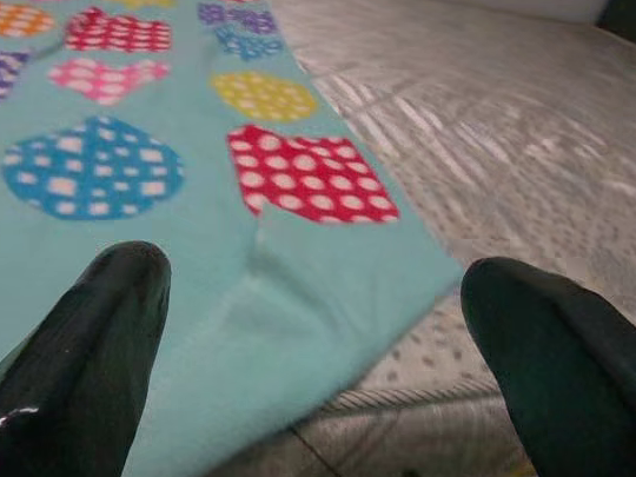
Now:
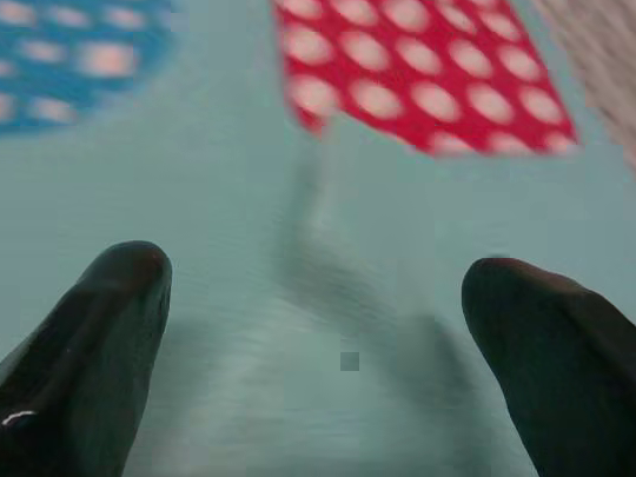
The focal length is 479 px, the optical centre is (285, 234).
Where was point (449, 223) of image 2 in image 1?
[329, 250]
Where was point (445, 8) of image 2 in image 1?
[327, 160]
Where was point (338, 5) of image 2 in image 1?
[268, 161]
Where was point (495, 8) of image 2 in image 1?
[354, 159]
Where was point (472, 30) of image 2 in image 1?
[342, 169]
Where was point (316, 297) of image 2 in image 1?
[265, 276]
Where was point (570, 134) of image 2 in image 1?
[396, 215]
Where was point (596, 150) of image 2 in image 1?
[411, 221]
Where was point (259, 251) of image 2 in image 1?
[237, 260]
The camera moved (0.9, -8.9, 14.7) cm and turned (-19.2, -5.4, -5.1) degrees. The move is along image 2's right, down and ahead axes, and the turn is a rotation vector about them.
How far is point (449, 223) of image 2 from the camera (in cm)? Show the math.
Match in image 1: (329, 250)
Lens distortion: small
Without the rotation = (329, 250) rotated by (19.2, 5.4, 5.1) degrees = (384, 90)
Disparity in y = 90 − 223 = -133 px
Pixels from centre = 90 − 234 = -144 px
Depth = (focal length × move down − pixels from centre × move ahead) ÷ disparity = (479 × (-8.9) − (-144) × 14.7) ÷ (-133) = (-4263.1 − (-2116.8)) ÷ (-133) = -2146.3 ÷ (-133) = 16.1 cm
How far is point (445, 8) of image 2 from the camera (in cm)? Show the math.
Match in image 1: (327, 160)
Lens distortion: small
Without the rotation = (327, 160) rotated by (19.2, 5.4, 5.1) degrees = (396, -16)
Disparity in x = 396 − 445 = -49 px
Pixels from centre = 396 − 285 = 111 px
Depth = (focal length × move right − pixels from centre × move ahead) ÷ disparity = (479 × 0.9 − 111 × 14.7) ÷ (-49) = (431.1 − 1631.7) ÷ (-49) = -1200.6 ÷ (-49) = 24.5 cm
